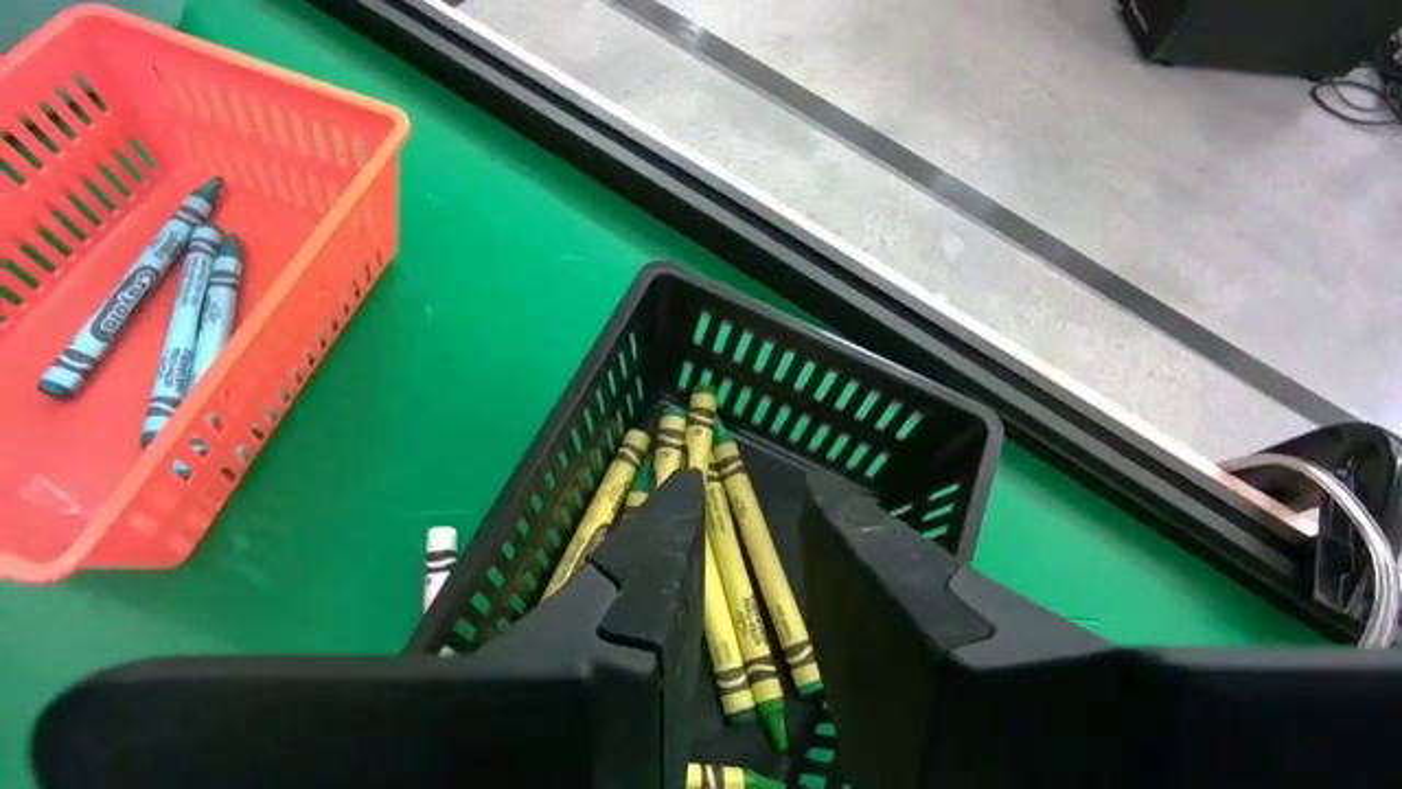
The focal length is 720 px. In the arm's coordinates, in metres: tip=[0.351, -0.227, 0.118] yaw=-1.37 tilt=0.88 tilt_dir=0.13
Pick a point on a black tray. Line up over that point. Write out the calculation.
Black tray: pixel (910, 448)
Going straight down, the gripper lands at: (697, 651)
Gap right in the image ~ 0.061 m
Gap up in the image ~ 0.056 m
Image right, in the arm's axes = (cos(yaw), sin(yaw)) = (cos(-1.37), sin(-1.37)) = (0.199, -0.980)
Image up, in the arm's axes = (-sin(yaw), cos(yaw)) = (0.980, 0.199)
Move = gap right * image right + gap up * image up = 0.061 * (0.199, -0.980) + 0.056 * (0.980, 0.199) = (0.067, -0.049) m
New position = tip + move = (0.351, -0.227) + (0.067, -0.049) = (0.418, -0.276) m
Distance to move = sqrt(0.067**2 + (-0.049)**2) = 0.083 m
Lined up to begin with (within 0.02 m)? 0.083 >= 0.02, so no
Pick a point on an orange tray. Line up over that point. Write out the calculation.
Orange tray: pixel (307, 261)
Going straight down, the gripper lands at: (697, 651)
Gap right in the image ~ -0.111 m
Gap up in the image ~ 0.085 m
Image right, in the arm's axes = (cos(yaw), sin(yaw)) = (cos(-1.37), sin(-1.37)) = (0.199, -0.980)
Image up, in the arm's axes = (-sin(yaw), cos(yaw)) = (0.980, 0.199)
Move = gap right * image right + gap up * image up = -0.111 * (0.199, -0.980) + 0.085 * (0.980, 0.199) = (0.061, 0.126) m
New position = tip + move = (0.351, -0.227) + (0.061, 0.126) = (0.412, -0.101) m
Distance to move = sqrt(0.061**2 + 0.126**2) = 0.140 m
Lined up to begin with (within 0.02 m)? 0.140 >= 0.02, so no
